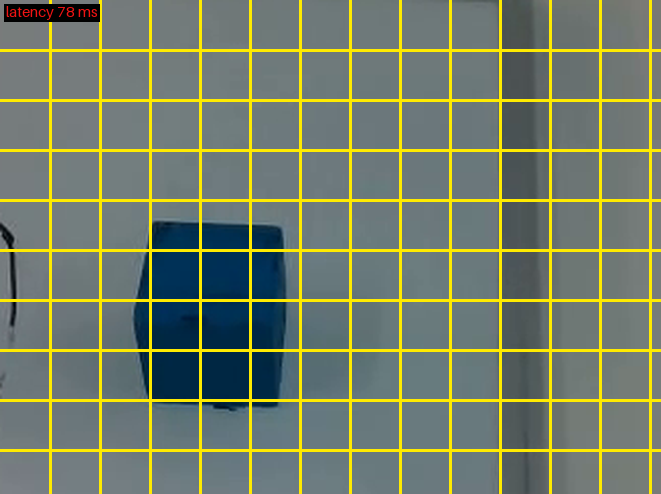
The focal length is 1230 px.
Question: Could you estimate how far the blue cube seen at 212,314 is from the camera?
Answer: 42.6 centimeters, roughly.

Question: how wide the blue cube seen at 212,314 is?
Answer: It measures about 5.3 centimeters.

